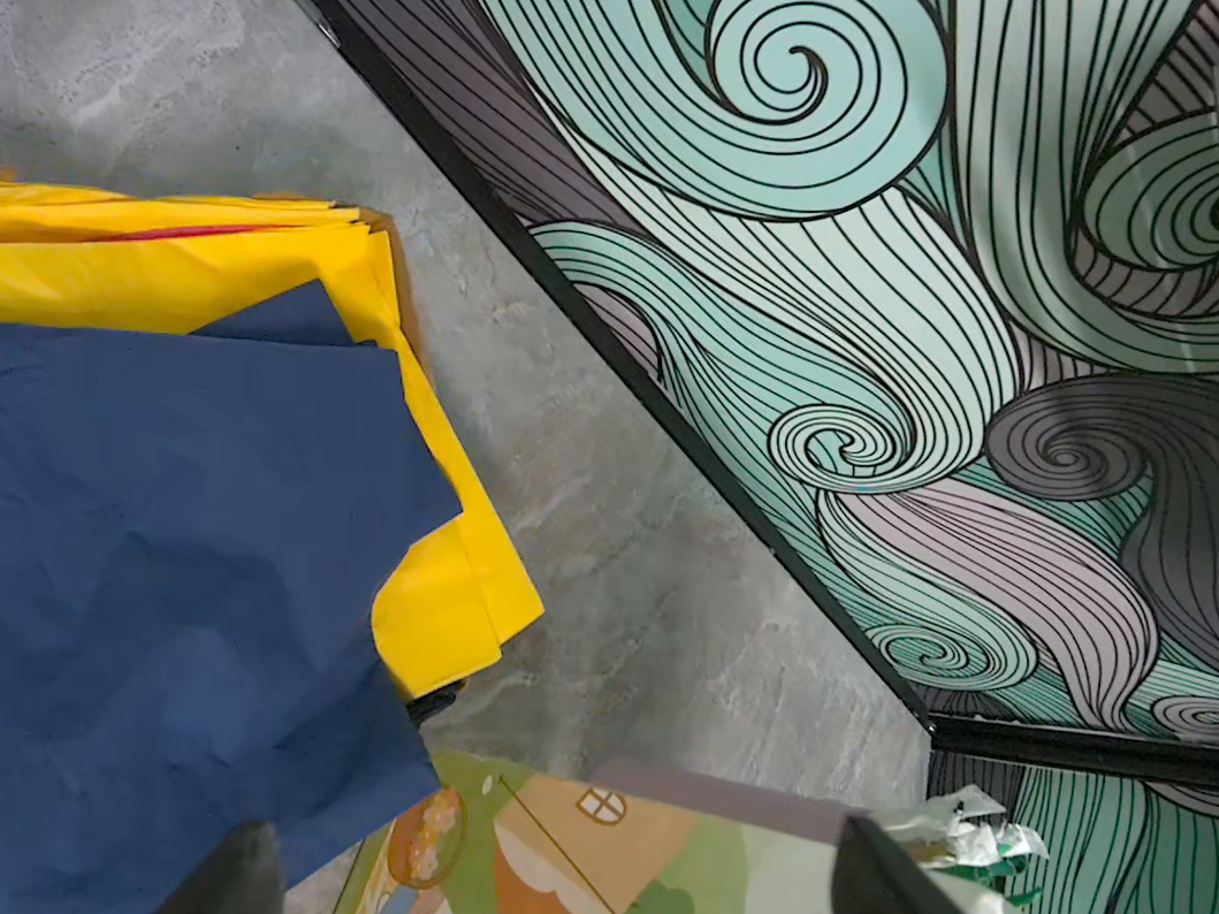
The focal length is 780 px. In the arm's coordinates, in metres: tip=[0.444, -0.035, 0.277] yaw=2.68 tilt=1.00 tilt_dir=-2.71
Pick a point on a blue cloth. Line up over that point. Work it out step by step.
Blue cloth: pixel (86, 542)
Going straight down, the gripper lands at: (82, 718)
Gap right in the picture ≈ -0.002 m
Gap up in the picture ≈ 0.048 m
Picture right, in the arm's axes = (cos(yaw), sin(yaw)) = (cos(2.68), sin(2.68)) = (-0.895, 0.445)
Picture up, in the arm's axes = (-sin(yaw), cos(yaw)) = (-0.445, -0.895)
Move = gap right × picture right + gap up × picture up = -0.002 × (-0.895, 0.445) + 0.048 × (-0.445, -0.895) = (-0.020, -0.044) m
Goal = tip + move = (0.444, -0.035) + (-0.020, -0.044) = (0.424, -0.079) m
Distance to move = √((-0.020)² + (-0.044)²) = 0.048 m
Lined up before the move (within 0.02 m)? 0.048 ≥ 0.02, so no
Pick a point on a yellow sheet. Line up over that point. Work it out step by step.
Yellow sheet: pixel (455, 604)
Going straight down, the gripper lands at: (82, 718)
Gap right in the picture ≈ 0.146 m
Gap up in the picture ≈ 0.031 m
Picture right, in the arm's axes = (cos(yaw), sin(yaw)) = (cos(2.68), sin(2.68)) = (-0.895, 0.445)
Picture up, in the arm's axes = (-sin(yaw), cos(yaw)) = (-0.445, -0.895)
Move = gap right × picture right + gap up × picture up = 0.146 × (-0.895, 0.445) + 0.031 × (-0.445, -0.895) = (-0.144, 0.037) m
Goal = tip + move = (0.444, -0.035) + (-0.144, 0.037) = (0.300, 0.002) m
Distance to move = √((-0.144)² + 0.037²) = 0.149 m
Lined up before the move (within 0.02 m)? 0.149 ≥ 0.02, so no
